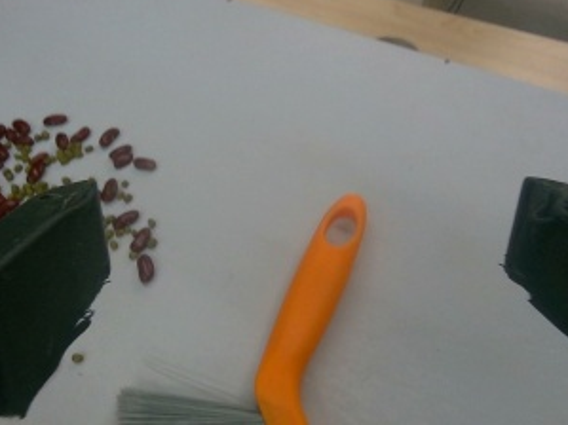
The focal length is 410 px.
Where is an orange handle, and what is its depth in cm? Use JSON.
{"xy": [323, 270], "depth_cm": 20.0}
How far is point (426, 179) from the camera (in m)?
0.25
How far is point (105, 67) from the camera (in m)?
0.33
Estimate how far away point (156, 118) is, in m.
0.29
